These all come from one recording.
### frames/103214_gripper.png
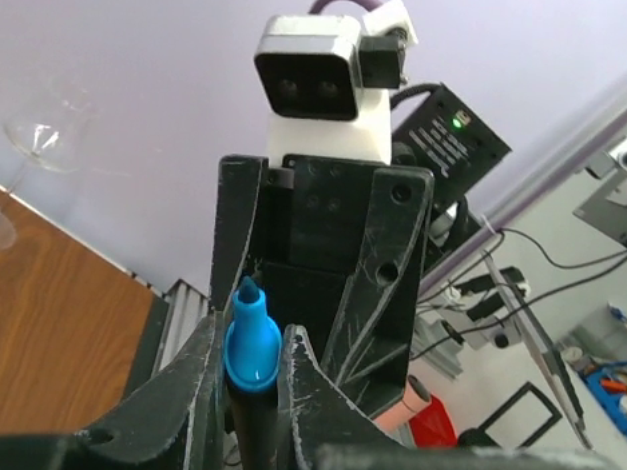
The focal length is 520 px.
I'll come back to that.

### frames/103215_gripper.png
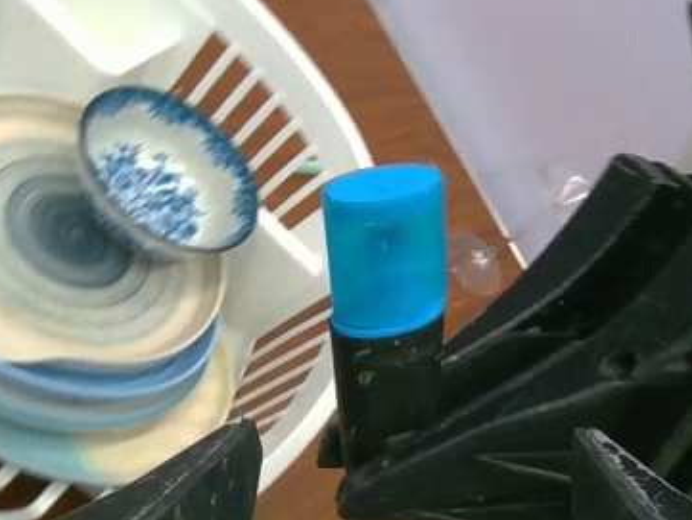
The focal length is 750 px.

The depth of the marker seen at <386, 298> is 16 cm.
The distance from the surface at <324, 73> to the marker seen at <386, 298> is 70 cm.
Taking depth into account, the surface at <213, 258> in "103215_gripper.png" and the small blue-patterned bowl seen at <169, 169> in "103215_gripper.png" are 7 cm apart.
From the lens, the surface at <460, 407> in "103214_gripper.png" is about 285 cm away.
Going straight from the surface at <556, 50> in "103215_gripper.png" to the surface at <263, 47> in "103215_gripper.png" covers 46 cm.
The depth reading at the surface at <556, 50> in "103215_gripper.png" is 87 cm.
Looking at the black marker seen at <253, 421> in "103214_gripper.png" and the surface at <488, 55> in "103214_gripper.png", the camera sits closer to the black marker seen at <253, 421> in "103214_gripper.png".
